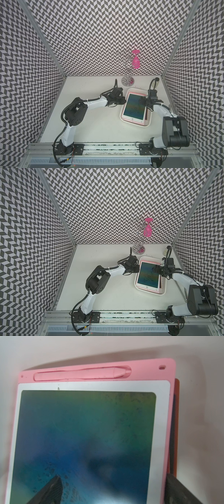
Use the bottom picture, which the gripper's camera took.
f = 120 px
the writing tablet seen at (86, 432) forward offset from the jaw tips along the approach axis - 0.9 in
